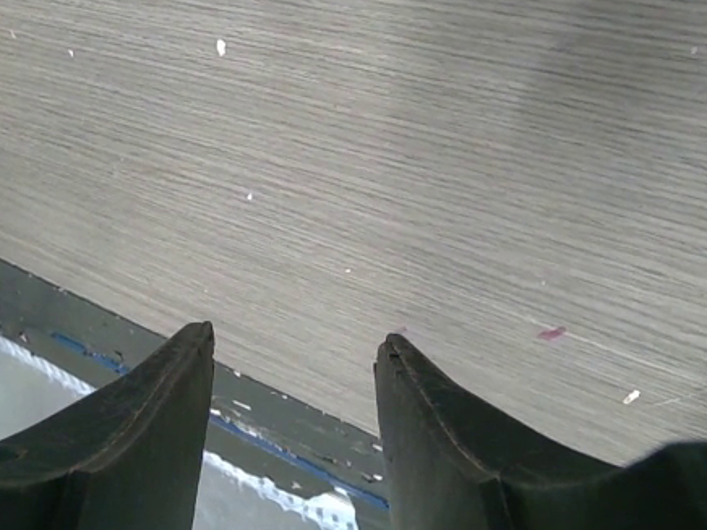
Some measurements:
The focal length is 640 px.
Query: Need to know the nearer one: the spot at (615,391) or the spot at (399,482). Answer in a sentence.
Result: Weighing the spot at (615,391) against the spot at (399,482) for camera distance, the nearer is the spot at (399,482).
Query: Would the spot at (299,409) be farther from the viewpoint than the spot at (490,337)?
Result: Yes.
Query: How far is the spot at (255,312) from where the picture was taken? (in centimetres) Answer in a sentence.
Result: The camera sees the spot at (255,312) at a depth of 30.3 cm.
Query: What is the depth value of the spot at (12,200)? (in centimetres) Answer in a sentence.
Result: In camera coordinates, the spot at (12,200) has a depth of 35.4 cm.
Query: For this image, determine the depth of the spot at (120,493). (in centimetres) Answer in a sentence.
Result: The spot at (120,493) appears at a camera distance of 7.4 cm.
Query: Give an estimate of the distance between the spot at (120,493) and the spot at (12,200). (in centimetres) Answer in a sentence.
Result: Measured point to point, the spot at (120,493) and the spot at (12,200) are 33.4 cm apart.
